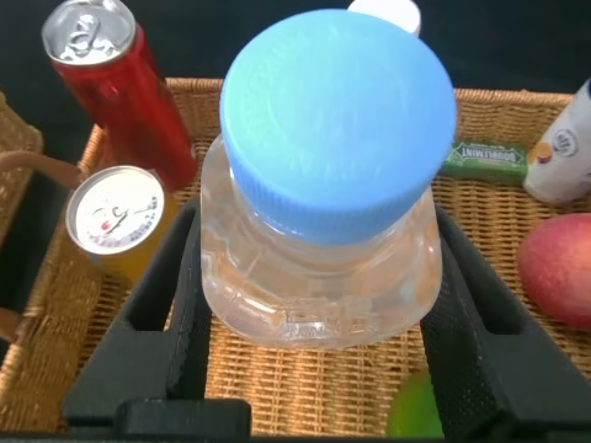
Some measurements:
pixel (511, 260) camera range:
31.4cm.
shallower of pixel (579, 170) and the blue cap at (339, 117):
The blue cap at (339, 117).
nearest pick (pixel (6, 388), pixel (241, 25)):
Pixel (6, 388).
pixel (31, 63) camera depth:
42.2cm.
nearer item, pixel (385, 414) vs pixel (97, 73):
Pixel (97, 73).
